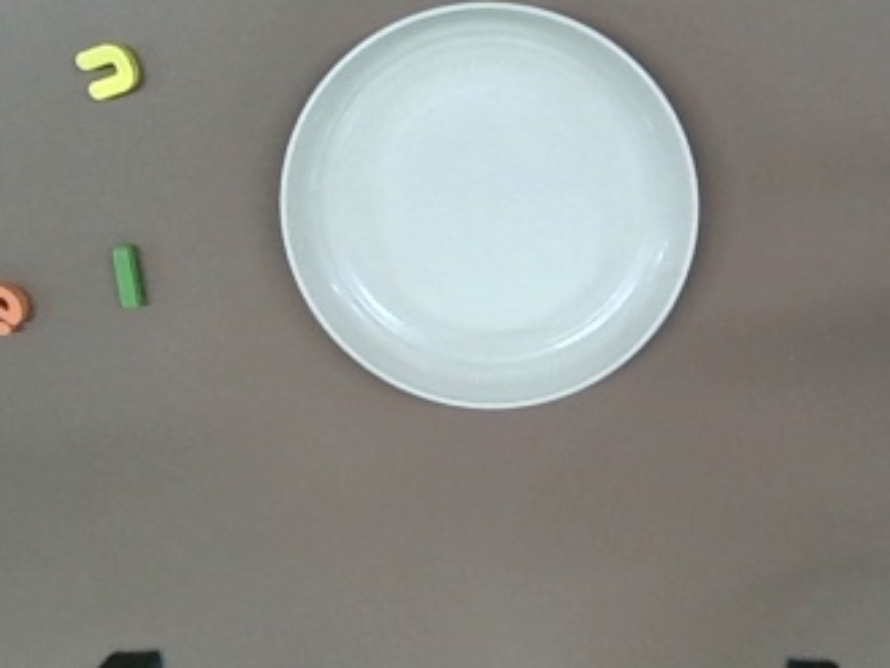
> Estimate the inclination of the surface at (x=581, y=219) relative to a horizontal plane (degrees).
2
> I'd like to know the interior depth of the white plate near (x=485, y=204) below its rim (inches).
0.7
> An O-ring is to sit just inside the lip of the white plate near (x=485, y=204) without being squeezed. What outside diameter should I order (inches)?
7.3
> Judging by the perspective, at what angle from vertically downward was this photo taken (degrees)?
21
